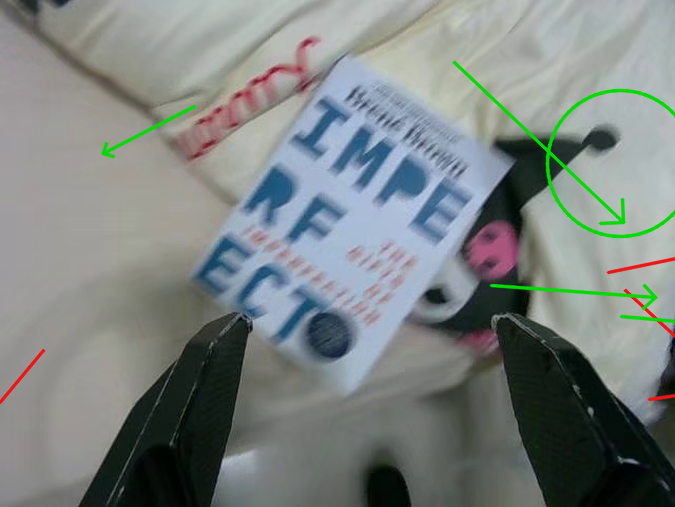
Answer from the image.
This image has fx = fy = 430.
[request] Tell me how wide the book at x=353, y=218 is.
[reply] 141 mm
